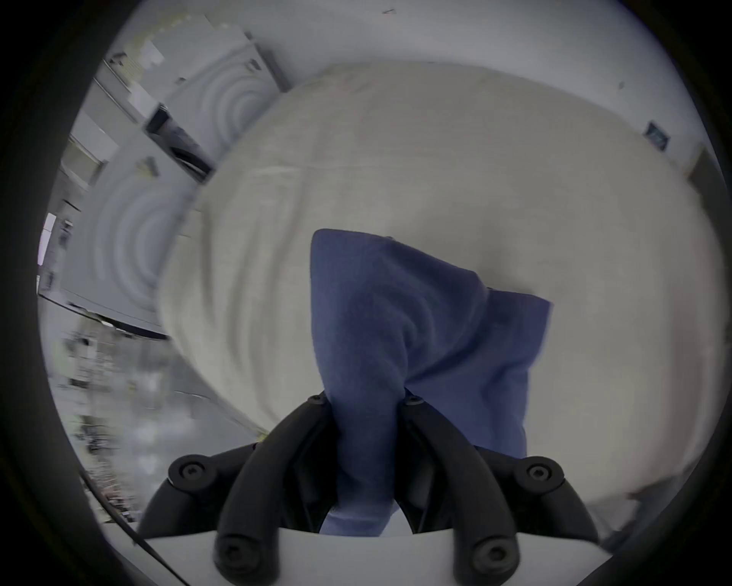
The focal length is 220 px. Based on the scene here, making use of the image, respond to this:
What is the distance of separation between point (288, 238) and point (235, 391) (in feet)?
0.806

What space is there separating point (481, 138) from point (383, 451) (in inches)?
16.06

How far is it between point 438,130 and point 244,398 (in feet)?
1.717

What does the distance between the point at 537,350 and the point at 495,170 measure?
237mm

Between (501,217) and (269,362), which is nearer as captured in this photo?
(501,217)

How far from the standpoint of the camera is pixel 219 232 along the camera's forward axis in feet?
1.195

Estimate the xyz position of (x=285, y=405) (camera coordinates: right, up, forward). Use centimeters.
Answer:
(-9.9, -13.6, 22.9)

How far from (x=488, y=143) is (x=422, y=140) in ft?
0.354

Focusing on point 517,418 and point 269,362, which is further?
point 269,362

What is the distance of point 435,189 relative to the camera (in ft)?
0.811

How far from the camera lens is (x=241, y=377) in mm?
265

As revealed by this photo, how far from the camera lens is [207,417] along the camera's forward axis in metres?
0.877

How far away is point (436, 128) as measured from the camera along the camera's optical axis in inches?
11.32

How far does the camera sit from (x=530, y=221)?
0.200 metres

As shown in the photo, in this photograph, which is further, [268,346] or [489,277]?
[268,346]

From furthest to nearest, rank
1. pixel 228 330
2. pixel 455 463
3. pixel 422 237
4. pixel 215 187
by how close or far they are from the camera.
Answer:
pixel 215 187
pixel 228 330
pixel 422 237
pixel 455 463

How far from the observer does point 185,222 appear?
462mm

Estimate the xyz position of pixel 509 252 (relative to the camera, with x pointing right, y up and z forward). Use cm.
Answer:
(15.4, 4.4, 19.8)

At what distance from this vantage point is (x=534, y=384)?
0.153 meters

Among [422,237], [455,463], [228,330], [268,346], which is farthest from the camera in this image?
[228,330]

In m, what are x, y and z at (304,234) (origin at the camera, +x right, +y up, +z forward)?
(-0.087, 0.082, 0.288)

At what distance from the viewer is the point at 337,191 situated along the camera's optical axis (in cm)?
29.0

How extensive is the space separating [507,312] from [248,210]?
1.416 ft
